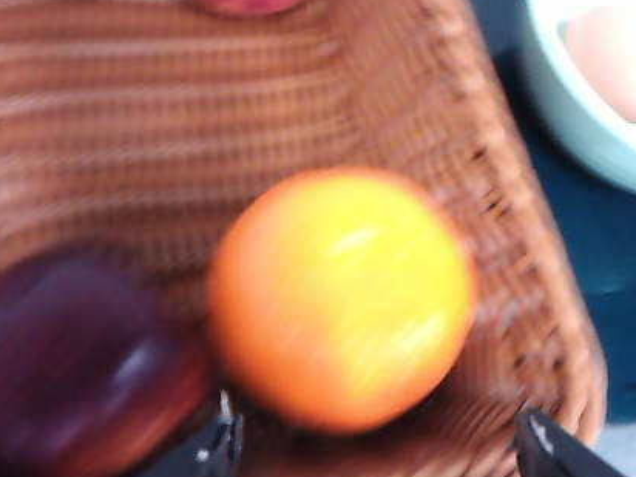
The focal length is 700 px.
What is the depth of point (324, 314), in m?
0.183
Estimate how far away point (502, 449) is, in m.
0.188
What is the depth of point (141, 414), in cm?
17.1
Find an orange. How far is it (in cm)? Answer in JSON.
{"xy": [343, 277], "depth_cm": 18.6}
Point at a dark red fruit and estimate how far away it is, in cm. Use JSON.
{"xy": [65, 380], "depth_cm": 16.2}
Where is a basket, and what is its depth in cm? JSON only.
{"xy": [121, 118], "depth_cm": 25.4}
